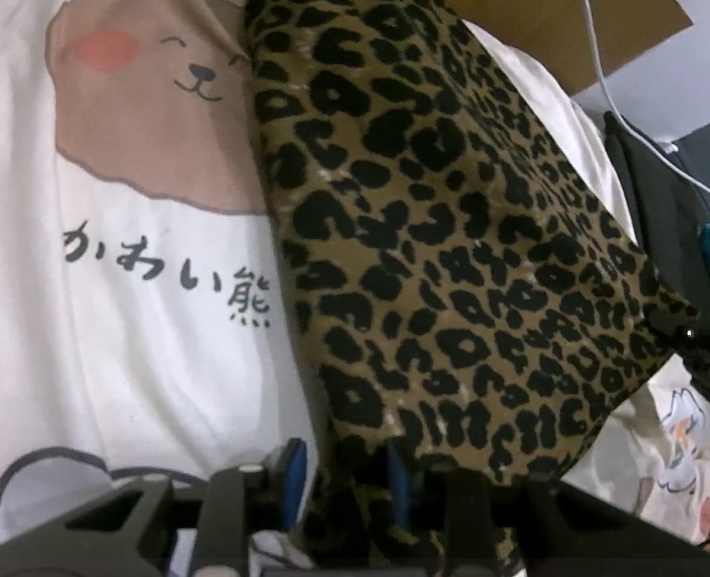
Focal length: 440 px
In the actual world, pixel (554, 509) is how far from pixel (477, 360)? approximately 11.5 centimeters
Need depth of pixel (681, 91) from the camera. approximately 42.4 centimeters
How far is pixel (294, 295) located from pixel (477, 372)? approximately 8.6 centimeters
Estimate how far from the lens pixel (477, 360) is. approximately 18.9 centimeters
